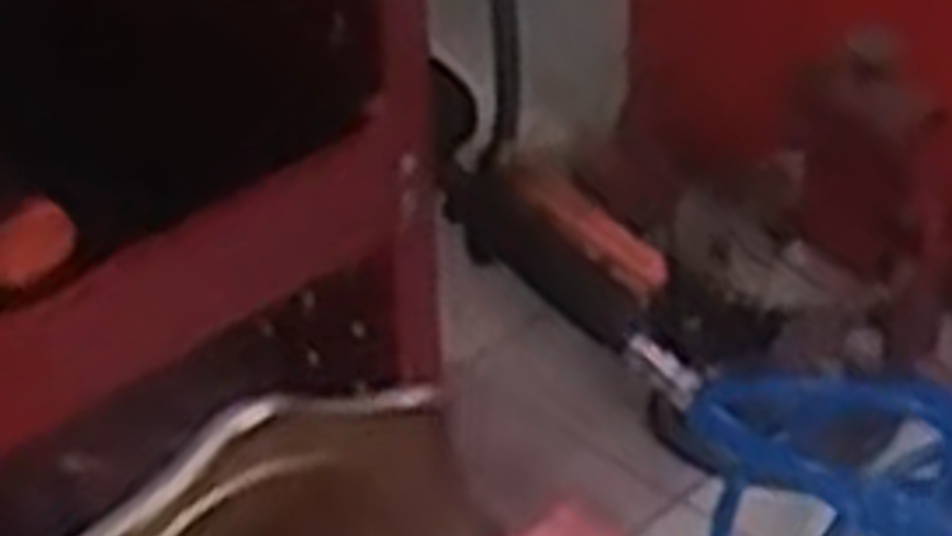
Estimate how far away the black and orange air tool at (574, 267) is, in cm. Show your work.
Opposite edges: (450, 181), (701, 382)
Actual size across the line of sight ≈ 17.1 cm
Size in pixels = sqrt((701 - 450)^2 + (382 - 181)^2) = 322 px
Focal length ≈ 2370 px
Depth = focal length * actual size / size in pixels = 2370 * 17.1 / 322 = 125.9 cm
